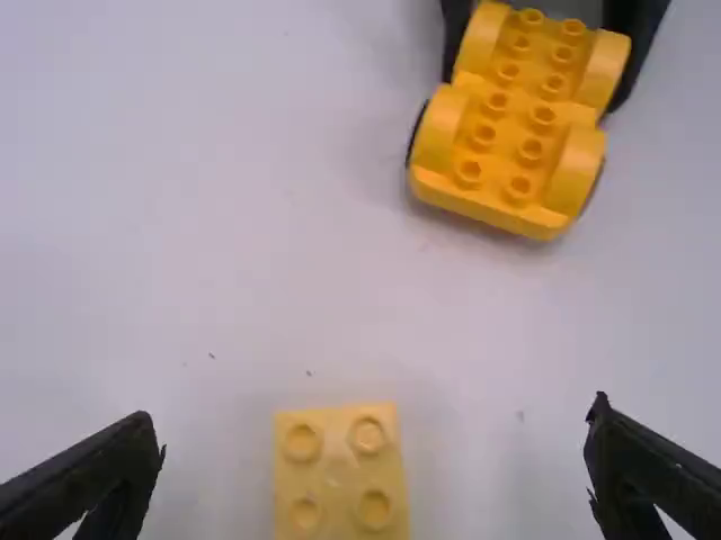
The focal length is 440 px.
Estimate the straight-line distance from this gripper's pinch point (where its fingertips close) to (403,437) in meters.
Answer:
0.037

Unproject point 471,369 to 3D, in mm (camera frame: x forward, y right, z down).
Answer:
(136, 31, 30)

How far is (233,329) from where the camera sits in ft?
0.470

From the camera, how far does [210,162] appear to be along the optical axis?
0.565 ft

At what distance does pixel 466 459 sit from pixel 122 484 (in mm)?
87

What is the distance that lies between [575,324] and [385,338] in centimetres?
6.2

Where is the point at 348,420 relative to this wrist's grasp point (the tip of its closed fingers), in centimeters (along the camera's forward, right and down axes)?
(1.5, -0.6, 0.2)

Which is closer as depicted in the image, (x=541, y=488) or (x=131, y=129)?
(x=541, y=488)

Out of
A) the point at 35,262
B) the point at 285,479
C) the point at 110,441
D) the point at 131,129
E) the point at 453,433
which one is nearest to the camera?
the point at 110,441

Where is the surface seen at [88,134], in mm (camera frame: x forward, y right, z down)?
(180, -116, -58)

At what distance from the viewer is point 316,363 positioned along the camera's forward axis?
13.8 centimetres

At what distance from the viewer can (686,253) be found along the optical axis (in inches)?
5.98

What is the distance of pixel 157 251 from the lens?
15.6cm

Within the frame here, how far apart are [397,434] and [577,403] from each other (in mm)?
60

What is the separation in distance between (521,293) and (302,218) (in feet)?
0.265

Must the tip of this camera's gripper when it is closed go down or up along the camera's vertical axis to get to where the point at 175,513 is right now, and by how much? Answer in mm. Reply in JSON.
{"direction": "down", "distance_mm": 32}

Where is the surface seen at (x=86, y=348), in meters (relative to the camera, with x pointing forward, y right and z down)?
(0.142, -0.092, 0.024)

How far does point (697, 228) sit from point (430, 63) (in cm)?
12.4

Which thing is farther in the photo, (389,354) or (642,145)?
(642,145)

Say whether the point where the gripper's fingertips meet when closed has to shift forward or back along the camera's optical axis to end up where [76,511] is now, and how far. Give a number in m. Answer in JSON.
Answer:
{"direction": "back", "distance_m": 0.025}

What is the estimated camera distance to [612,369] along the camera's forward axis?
135 mm

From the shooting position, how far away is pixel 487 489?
12.2cm

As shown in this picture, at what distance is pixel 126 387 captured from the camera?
13.6 cm

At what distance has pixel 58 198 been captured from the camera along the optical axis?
16.7 cm

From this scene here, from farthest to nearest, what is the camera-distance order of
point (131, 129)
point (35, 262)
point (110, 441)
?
point (131, 129) → point (35, 262) → point (110, 441)

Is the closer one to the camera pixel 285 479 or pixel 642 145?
pixel 285 479

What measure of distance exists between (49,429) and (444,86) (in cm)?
16.4
